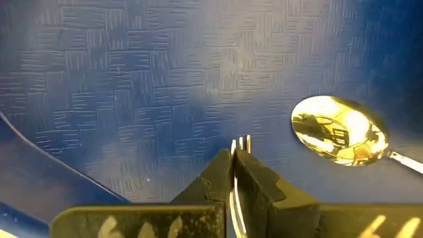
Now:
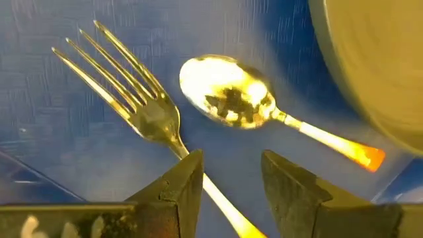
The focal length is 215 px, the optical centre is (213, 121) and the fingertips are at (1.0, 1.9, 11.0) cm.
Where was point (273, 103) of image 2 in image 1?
[381, 139]
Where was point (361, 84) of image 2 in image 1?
out of view
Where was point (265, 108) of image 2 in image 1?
[373, 145]
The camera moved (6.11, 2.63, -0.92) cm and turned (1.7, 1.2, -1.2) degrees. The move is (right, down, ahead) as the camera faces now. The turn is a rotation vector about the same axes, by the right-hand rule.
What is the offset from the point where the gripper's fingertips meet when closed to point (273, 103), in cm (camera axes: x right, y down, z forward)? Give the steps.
Same point in image 1: (381, 139)
Lens distortion: small
Without the rotation = (381, 139) rotated by (-1.7, -1.2, 1.2) degrees = (374, 149)
Shift in x = 374 - 273 = 101 px
Pixels from centre = 374 - 213 = 161 px
Depth = (focal length * move right - pixels from centre * move ahead) / shift = (215 * 6.11 - 161 * (-0.92)) / 101 = (1313.65 - (-148.12)) / 101 = 1461.77 / 101 = 14.5 cm
Right of the camera = (x - centre x) * depth / focal length = (273 - 213) * 14.5 / 215 = 4.0 cm
Down from the camera = (y - centre y) * depth / focal length = (103 - 121) * 14.5 / 215 = -1.2 cm
From the fingertips = (right, down, depth) - fingertips = (4.0, -1.2, 14.5) - (1.0, 1.9, 11.0) = (3.0, -3.1, 3.5) cm
Would closing now pinch that exact spot? no
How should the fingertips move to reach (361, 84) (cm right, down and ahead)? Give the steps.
Same point in image 1: out of view, so can't triangulate
Depth: about 14.7 cm
Right of the camera = (x - centre x) * depth / focal length = (361 - 213) * 14.7 / 215 = 10.1 cm
Down from the camera = (y - centre y) * depth / focal length = (84 - 121) * 14.7 / 215 = -2.5 cm
From the fingertips = (right, down, depth) - fingertips = (10.1, -2.5, 14.7) - (1.0, 1.9, 11.0) = (9.1, -4.4, 3.7) cm
Would closing now pinch that exact spot? no
